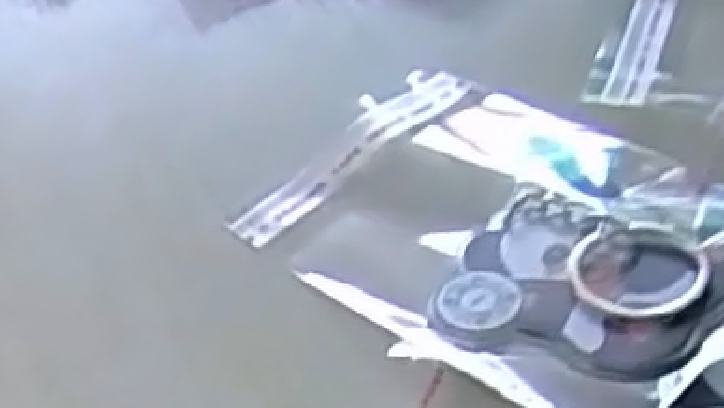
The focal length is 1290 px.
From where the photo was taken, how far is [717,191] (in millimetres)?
270

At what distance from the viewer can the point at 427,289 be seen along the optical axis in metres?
0.26

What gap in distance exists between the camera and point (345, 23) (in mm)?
341

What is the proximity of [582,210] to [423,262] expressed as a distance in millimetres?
34

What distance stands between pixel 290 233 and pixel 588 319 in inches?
2.61

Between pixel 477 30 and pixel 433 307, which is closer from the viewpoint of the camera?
pixel 433 307

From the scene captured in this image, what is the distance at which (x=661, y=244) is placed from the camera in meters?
0.26

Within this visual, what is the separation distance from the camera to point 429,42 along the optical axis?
1.096 ft

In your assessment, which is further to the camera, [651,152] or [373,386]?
[651,152]

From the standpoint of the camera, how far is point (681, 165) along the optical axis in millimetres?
279

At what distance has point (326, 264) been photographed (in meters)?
0.27

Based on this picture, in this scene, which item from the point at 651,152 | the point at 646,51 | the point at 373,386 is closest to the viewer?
the point at 373,386

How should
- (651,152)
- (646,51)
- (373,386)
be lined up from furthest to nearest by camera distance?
(646,51) > (651,152) > (373,386)

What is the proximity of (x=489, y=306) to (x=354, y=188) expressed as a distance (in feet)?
0.15

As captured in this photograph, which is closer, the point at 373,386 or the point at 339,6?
the point at 373,386

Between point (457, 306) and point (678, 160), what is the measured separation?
6.2 centimetres

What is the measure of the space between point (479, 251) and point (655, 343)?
0.137 feet

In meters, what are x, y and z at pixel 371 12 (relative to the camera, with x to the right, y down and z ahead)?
(0.002, -0.051, 0.344)

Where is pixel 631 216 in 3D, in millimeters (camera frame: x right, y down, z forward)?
(54, 2, 267)

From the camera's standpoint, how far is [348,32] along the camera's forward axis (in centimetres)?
34.1

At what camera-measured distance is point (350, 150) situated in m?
0.29

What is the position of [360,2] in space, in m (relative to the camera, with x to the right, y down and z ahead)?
(-0.001, -0.053, 0.344)
